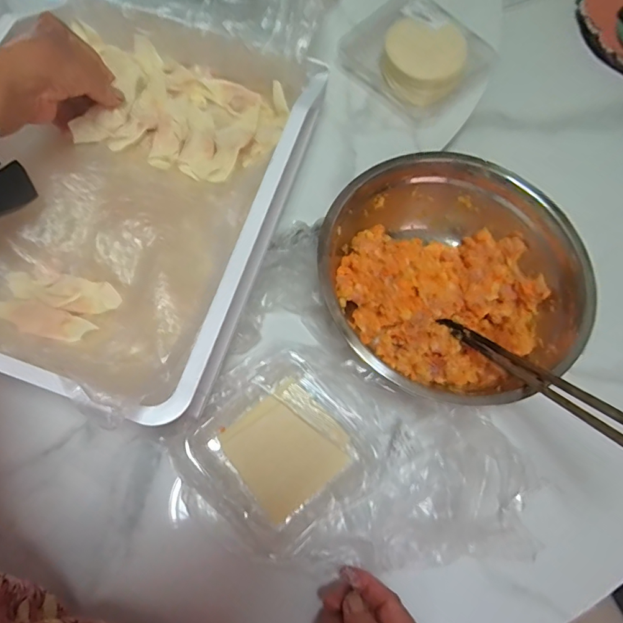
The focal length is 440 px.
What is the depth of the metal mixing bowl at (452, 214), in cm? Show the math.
Opposite edges: (318, 274), (595, 276)
Actual size ≈ 25.9 cm
Apparent size = sqrt((595 - 318)^2 + (276 - 274)^2) = 277 px
Distance from the camera = focal length * actual size / apparent size = 440 * 25.9 / 277 = 41.1 cm
